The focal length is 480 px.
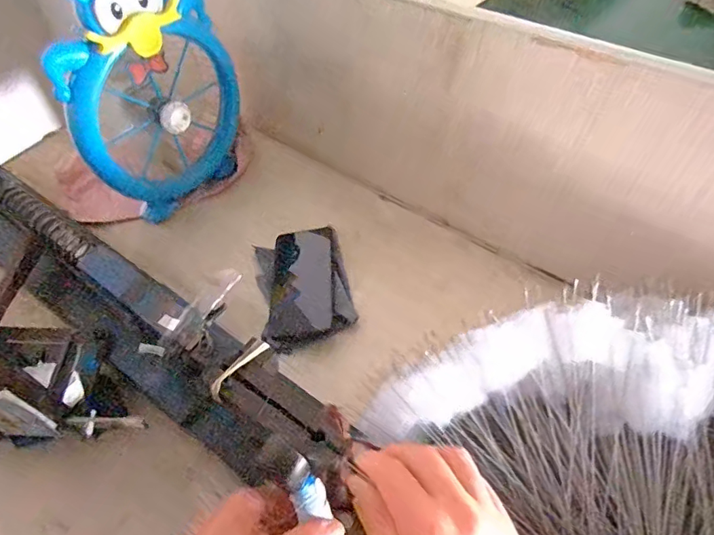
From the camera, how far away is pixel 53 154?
733 mm

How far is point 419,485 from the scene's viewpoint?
273 mm

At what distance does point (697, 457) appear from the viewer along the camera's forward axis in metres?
0.42

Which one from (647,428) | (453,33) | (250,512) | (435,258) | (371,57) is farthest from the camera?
(435,258)

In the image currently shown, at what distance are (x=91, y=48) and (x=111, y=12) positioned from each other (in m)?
0.04

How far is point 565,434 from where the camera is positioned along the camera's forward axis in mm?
418

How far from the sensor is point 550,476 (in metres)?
0.42

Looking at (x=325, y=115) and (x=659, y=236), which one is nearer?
(x=659, y=236)

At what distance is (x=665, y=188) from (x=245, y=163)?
1.710ft

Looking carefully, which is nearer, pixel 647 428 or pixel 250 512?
pixel 250 512

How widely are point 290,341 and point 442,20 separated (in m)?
0.38

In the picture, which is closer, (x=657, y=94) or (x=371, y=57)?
(x=657, y=94)

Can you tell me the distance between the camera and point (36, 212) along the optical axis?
0.51 meters

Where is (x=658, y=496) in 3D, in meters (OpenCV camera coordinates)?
(0.248, 0.191, 0.419)

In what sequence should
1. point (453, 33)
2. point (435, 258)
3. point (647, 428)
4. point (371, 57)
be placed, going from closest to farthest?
point (647, 428) < point (453, 33) < point (371, 57) < point (435, 258)

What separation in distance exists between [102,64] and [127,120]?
0.266 feet

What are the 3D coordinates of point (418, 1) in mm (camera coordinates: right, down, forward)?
(59, -268, 500)

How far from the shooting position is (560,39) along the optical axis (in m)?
0.45

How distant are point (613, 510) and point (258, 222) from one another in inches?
21.50

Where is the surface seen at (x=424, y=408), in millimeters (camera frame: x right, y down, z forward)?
(56, 121, 414)

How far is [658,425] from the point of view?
40.0 cm

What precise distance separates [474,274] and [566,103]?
23.4 centimetres

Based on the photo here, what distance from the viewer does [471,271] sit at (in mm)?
645
